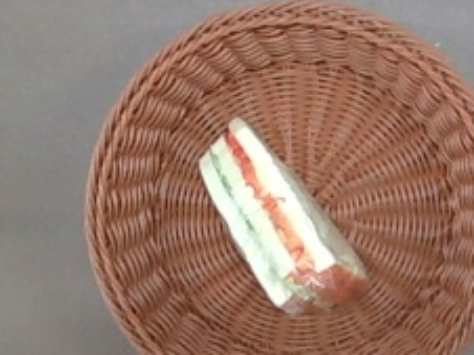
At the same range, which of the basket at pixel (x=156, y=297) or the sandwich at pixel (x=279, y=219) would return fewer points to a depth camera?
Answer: the sandwich
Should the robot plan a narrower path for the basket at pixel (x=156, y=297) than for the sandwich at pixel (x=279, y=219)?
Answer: no
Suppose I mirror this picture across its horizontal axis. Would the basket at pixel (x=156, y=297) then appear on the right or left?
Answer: left
